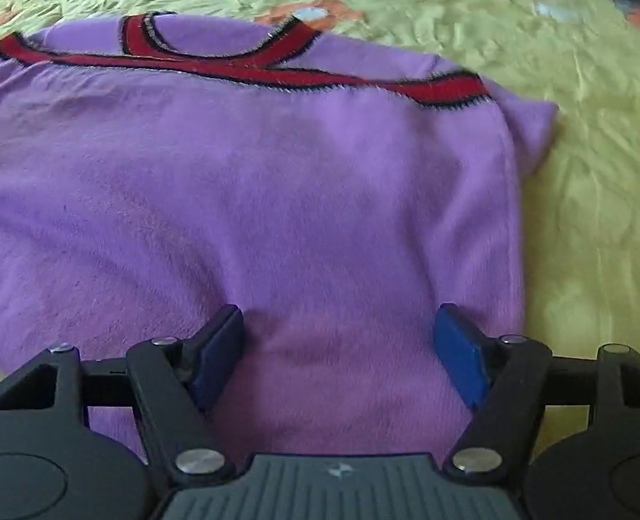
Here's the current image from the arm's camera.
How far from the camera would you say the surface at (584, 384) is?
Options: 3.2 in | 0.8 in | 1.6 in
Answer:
3.2 in
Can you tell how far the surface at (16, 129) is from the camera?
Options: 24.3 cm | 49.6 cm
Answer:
24.3 cm
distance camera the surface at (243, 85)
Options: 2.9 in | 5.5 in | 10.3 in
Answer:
10.3 in
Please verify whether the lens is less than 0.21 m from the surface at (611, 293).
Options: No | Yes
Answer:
Yes
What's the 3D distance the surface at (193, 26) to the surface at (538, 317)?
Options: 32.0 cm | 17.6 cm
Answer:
32.0 cm
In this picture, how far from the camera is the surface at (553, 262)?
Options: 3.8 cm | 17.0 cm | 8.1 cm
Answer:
17.0 cm
